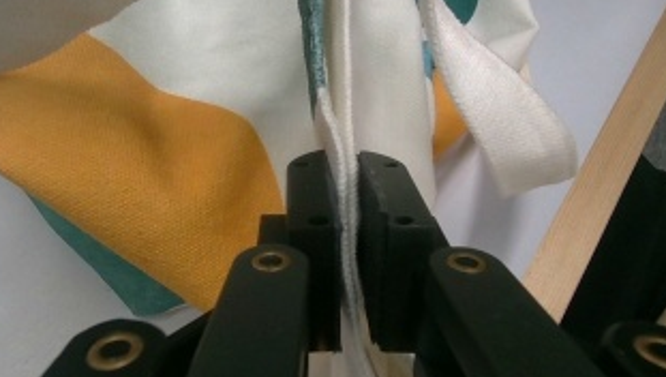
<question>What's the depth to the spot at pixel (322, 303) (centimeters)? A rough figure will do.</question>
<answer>Around 9 cm</answer>
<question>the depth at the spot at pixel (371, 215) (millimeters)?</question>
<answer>Around 91 mm</answer>
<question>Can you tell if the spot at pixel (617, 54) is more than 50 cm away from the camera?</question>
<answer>No</answer>
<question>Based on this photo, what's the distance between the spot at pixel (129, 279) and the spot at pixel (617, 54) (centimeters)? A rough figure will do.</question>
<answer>Around 27 cm</answer>
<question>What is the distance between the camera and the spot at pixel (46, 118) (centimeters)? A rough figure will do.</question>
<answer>Around 13 cm</answer>
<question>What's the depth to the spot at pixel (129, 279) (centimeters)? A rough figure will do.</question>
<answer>Around 16 cm</answer>
